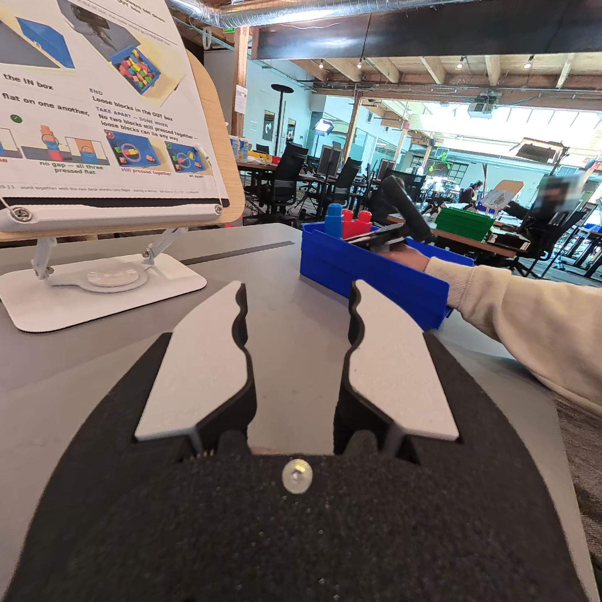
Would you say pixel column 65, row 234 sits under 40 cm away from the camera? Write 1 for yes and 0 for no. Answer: 1
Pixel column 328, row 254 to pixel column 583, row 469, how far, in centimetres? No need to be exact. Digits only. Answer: 158
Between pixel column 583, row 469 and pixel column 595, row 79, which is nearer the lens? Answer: pixel column 583, row 469
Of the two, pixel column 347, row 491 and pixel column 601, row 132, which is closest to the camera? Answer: pixel column 347, row 491
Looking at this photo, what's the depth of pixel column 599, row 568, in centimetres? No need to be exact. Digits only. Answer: 30
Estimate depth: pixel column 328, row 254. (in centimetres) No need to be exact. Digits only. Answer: 47
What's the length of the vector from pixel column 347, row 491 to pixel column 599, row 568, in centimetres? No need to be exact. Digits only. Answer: 52
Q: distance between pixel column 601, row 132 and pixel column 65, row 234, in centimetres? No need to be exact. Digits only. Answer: 778
